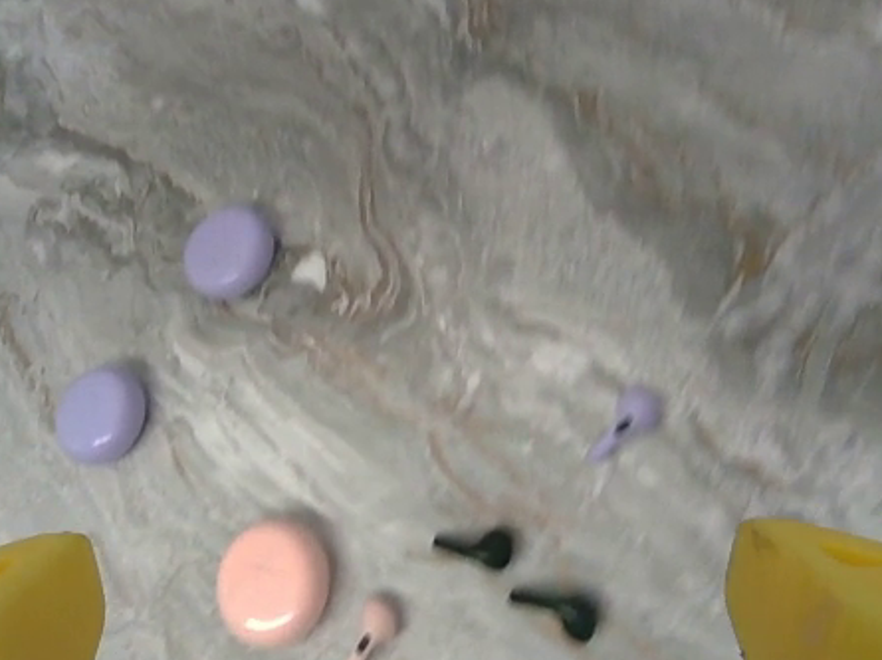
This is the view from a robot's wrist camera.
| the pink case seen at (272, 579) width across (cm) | 4.8 |
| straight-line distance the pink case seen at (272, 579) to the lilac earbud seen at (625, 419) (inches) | 6.0 |
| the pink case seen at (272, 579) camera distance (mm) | 309 |
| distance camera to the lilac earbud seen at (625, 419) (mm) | 284 |
